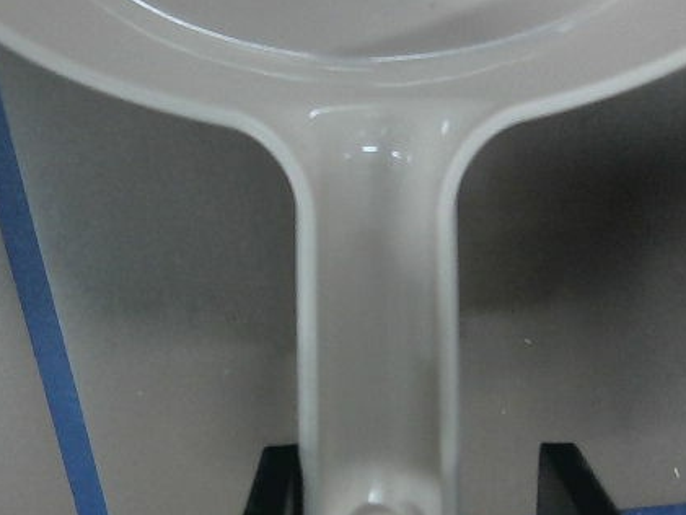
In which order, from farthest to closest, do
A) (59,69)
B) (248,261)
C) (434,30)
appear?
(248,261) > (434,30) > (59,69)

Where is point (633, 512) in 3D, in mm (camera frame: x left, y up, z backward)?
(-90, -79, -230)

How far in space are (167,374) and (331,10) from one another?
0.372ft

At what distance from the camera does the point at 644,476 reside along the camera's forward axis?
22.7cm

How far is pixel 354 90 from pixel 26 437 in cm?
14.8

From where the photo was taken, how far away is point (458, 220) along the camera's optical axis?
0.211m

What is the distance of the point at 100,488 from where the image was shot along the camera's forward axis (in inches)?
9.36

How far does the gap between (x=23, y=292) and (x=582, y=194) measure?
161 millimetres

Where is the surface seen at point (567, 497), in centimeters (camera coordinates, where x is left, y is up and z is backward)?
(-3.8, -4.1, -12.6)

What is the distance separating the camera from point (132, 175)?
0.213m

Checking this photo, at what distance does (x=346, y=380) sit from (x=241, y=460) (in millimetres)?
93

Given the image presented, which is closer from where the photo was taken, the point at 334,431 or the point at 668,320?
the point at 334,431

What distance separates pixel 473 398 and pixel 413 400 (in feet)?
0.238

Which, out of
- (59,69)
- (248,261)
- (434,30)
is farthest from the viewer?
(248,261)

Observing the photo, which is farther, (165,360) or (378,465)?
(165,360)

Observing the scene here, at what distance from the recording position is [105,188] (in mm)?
215

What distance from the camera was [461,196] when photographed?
21.0cm

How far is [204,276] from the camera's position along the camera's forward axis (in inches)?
8.63

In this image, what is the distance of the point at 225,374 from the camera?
0.226 meters

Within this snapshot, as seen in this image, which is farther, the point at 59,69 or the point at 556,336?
the point at 556,336

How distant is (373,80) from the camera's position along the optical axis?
19.5 cm

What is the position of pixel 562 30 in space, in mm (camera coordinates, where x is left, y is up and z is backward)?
(-56, 58, -195)

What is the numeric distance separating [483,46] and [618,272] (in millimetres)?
73
